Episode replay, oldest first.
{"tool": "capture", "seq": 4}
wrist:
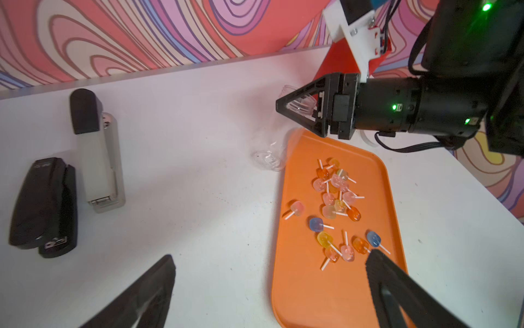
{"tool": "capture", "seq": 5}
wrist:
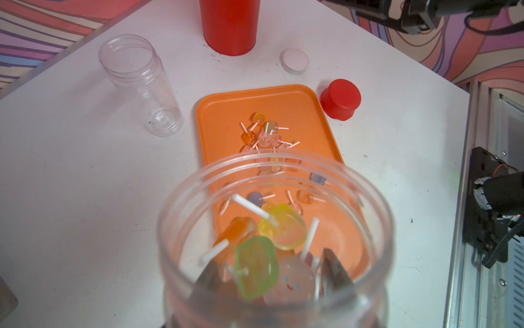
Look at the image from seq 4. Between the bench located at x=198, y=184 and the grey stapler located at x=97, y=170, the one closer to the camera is the grey stapler.
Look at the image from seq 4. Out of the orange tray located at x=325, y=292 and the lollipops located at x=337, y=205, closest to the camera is the orange tray.
